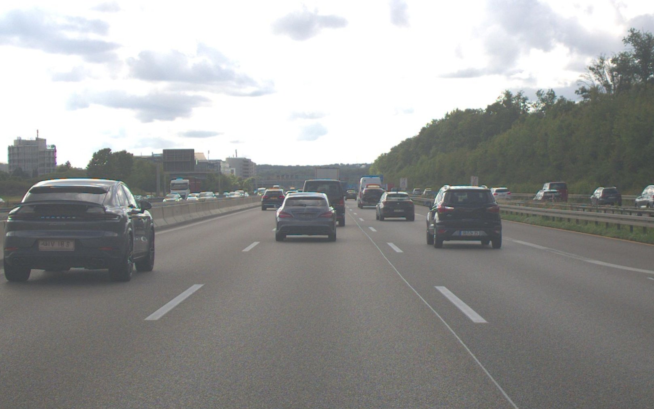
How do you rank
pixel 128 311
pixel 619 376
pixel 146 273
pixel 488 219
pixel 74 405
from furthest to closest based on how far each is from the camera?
pixel 488 219 > pixel 146 273 > pixel 128 311 > pixel 619 376 > pixel 74 405

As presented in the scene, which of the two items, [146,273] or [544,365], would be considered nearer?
[544,365]

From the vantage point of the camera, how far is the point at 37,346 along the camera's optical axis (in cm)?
1306

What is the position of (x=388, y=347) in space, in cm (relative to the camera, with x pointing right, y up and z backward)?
(58, -135, -1320)

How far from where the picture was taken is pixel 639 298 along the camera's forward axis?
63.7ft

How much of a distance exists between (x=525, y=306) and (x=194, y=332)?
5.30 metres

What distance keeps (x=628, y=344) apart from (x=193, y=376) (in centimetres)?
485

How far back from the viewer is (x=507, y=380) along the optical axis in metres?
11.1

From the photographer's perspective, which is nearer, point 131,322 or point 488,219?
point 131,322

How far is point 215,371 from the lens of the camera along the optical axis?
37.7 ft

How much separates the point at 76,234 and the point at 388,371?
9.46m

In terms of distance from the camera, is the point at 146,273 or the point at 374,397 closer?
the point at 374,397

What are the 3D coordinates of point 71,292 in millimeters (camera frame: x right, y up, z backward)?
(-3647, -1243, -19847)

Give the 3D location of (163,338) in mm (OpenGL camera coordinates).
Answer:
(-1620, -1323, -13803)

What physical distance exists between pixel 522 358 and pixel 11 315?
676 centimetres

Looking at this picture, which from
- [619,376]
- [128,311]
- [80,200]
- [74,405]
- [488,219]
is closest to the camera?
[74,405]

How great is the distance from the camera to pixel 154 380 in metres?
11.0

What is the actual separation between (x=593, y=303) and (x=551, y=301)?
1.89 feet

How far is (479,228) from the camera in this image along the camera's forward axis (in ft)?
113

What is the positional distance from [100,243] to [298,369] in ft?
29.9

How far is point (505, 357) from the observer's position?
1259 centimetres

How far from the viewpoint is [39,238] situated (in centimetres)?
1996

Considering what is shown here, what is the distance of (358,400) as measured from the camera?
9820mm
